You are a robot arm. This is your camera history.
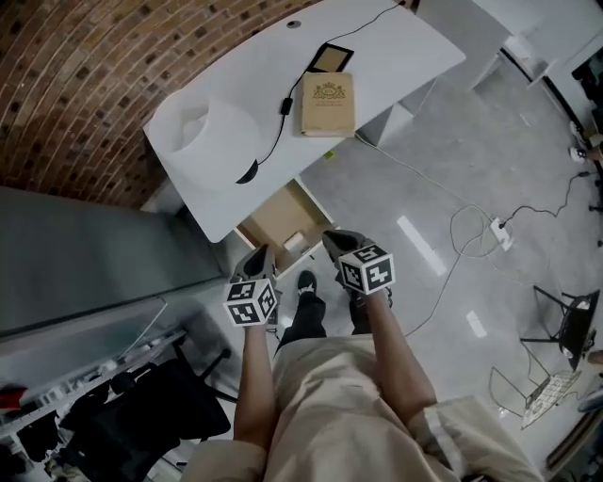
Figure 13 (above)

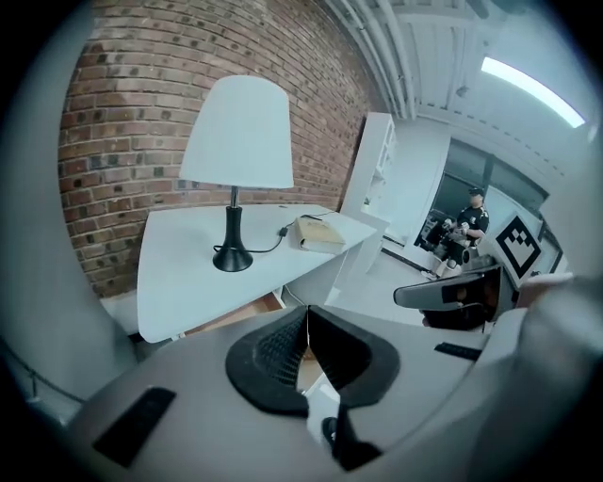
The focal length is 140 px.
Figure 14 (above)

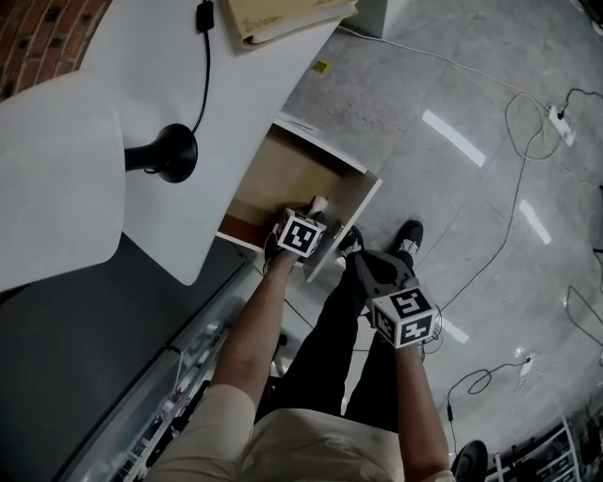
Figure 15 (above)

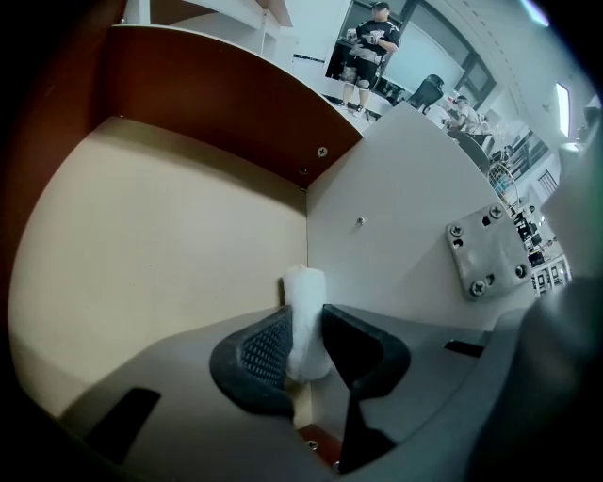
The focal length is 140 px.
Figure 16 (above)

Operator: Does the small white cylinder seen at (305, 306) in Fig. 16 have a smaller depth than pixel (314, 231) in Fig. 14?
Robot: Yes
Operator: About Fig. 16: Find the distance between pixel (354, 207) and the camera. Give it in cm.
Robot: Roughly 11 centimeters
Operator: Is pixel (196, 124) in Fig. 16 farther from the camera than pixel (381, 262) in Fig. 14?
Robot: No
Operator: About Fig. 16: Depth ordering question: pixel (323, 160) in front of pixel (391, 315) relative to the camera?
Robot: No
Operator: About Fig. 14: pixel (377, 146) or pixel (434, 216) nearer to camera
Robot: Pixel (377, 146)
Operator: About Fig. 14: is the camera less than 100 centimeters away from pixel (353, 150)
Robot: No
